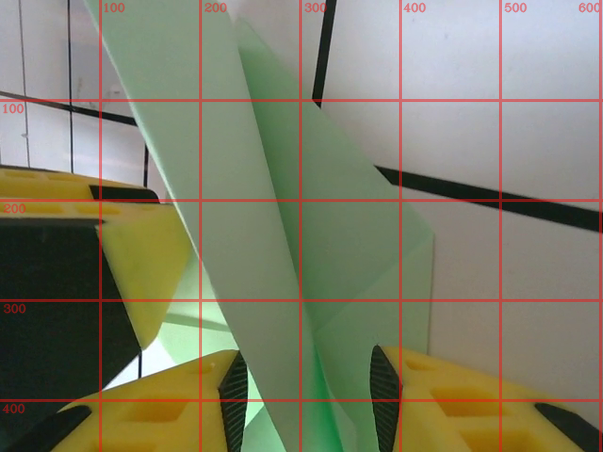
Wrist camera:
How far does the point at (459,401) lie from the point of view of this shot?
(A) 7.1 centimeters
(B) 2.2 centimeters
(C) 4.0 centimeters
(A) 7.1 centimeters

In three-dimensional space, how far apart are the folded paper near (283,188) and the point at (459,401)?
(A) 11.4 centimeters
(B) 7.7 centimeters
(B) 7.7 centimeters

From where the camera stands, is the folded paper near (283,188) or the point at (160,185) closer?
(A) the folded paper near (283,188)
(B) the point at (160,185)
(A) the folded paper near (283,188)

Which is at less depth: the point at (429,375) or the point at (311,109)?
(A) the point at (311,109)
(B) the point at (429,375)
(B) the point at (429,375)

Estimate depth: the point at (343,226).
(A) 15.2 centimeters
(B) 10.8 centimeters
(B) 10.8 centimeters

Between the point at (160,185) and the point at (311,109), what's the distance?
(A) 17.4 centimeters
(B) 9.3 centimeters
(B) 9.3 centimeters

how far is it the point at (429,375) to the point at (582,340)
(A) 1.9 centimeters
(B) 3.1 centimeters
(B) 3.1 centimeters

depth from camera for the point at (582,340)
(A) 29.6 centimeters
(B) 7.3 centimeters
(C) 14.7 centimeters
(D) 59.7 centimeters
(B) 7.3 centimeters

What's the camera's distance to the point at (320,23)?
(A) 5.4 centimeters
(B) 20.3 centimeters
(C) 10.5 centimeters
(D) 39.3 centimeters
(C) 10.5 centimeters

